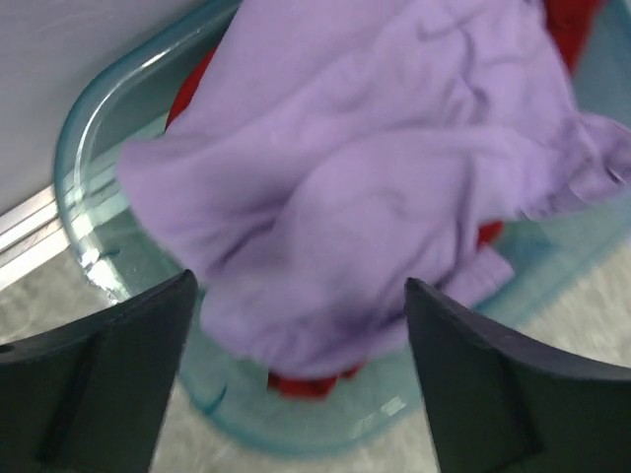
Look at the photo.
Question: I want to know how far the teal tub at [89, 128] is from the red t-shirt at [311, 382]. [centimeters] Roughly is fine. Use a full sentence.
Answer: The Euclidean distance from the teal tub at [89, 128] to the red t-shirt at [311, 382] measures 19 centimeters.

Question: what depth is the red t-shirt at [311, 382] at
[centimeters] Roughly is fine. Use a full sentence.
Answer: In this image, the depth of the red t-shirt at [311, 382] is roughly 25 centimeters.

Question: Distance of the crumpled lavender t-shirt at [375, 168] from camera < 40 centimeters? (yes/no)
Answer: Yes

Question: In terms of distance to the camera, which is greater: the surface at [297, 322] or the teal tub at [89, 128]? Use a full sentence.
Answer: Looking at the surface at [297, 322] and the teal tub at [89, 128], the one further back is the surface at [297, 322].

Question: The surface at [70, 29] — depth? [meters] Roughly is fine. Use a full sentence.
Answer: The estimated depth of the surface at [70, 29] from the camera is 0.16 meters.

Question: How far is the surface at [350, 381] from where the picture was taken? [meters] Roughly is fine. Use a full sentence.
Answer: The surface at [350, 381] has a depth from the camera of 0.31 meters.

